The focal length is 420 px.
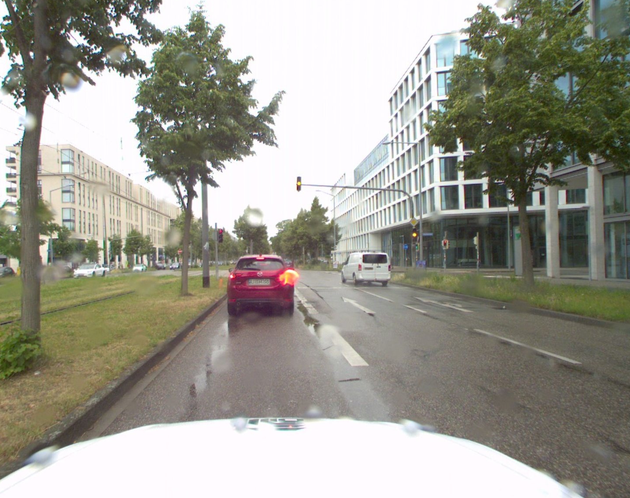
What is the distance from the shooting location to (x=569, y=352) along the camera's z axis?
7.15 m

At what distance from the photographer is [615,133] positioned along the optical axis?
13374 mm

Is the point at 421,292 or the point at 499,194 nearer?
the point at 499,194

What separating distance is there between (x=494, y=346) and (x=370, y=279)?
1556 centimetres

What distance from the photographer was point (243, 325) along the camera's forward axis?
32.3ft

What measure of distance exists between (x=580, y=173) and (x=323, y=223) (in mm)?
44472

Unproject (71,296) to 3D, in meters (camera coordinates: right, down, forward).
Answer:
(-9.97, 1.92, 16.09)

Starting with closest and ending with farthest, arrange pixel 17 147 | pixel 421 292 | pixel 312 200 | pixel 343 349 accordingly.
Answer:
pixel 17 147, pixel 343 349, pixel 421 292, pixel 312 200

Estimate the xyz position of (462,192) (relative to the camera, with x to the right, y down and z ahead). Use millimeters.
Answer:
(16873, -6545, 52743)

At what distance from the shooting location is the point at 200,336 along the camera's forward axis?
8201 millimetres

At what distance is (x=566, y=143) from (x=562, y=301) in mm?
5122

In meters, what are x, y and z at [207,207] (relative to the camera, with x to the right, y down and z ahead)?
(-5.29, -1.96, 19.88)

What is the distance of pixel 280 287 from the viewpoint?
1109cm

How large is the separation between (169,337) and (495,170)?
17.0m

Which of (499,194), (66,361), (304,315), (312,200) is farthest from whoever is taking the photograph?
(312,200)

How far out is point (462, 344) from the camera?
7.67 meters

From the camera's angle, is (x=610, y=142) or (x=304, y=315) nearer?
(x=304, y=315)

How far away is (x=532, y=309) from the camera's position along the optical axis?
1280cm

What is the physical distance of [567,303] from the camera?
12488 mm

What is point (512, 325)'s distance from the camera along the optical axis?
10021 mm

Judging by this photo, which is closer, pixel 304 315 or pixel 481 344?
pixel 481 344

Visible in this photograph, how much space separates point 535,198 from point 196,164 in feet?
158

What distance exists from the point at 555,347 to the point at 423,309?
5.57m
